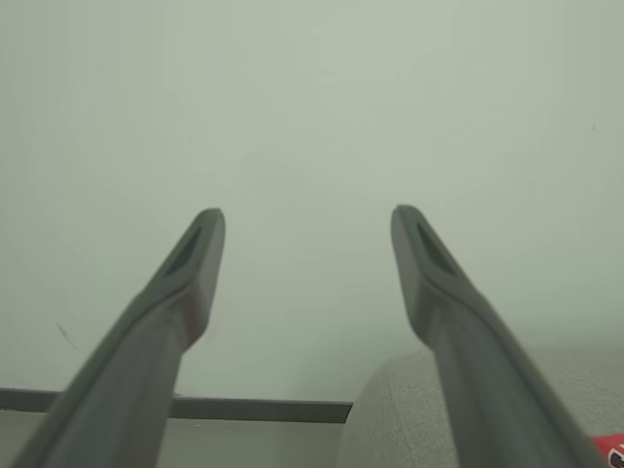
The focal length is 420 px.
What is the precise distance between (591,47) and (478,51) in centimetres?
17.2

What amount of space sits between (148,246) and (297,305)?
0.943 feet

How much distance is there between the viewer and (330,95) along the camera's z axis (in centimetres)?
65.2

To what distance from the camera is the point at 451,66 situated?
2.113 feet

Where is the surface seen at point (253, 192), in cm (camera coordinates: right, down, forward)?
(-9.8, -7.0, 70.3)

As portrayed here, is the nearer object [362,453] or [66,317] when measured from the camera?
[362,453]

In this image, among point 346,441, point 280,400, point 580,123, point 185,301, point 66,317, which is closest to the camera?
point 185,301

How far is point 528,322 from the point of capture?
0.833 m

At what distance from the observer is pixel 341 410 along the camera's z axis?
2.903 ft

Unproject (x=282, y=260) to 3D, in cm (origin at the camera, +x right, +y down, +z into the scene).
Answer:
(-5.4, 4.7, 75.3)

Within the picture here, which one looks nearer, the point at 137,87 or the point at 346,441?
the point at 346,441

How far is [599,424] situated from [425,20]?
541 mm

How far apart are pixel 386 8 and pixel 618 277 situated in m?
0.636

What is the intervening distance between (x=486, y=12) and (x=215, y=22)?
40.1 centimetres

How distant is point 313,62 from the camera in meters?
0.632

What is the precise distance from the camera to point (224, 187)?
0.697 meters

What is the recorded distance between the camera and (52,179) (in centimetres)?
67.2

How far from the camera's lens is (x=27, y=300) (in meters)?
0.747

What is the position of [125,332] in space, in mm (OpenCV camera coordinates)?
(-33, 17, 73)

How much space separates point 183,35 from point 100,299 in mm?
485

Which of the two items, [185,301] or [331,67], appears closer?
[185,301]

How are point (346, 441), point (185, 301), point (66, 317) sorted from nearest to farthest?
point (185, 301) < point (346, 441) < point (66, 317)

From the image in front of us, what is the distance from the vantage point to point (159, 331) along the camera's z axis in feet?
0.249
